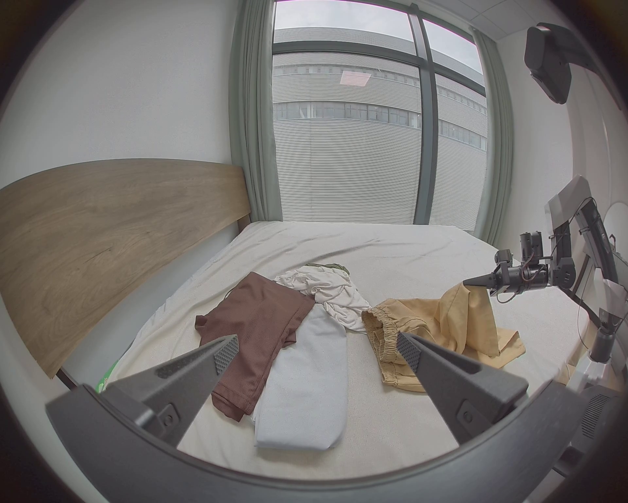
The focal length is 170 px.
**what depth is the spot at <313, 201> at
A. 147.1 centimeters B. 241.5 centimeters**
A

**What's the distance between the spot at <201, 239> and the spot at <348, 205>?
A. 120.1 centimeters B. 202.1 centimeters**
A

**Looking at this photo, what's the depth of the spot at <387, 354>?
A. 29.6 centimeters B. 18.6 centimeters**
A

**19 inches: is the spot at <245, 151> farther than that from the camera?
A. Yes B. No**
A

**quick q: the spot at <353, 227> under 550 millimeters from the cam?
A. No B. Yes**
A

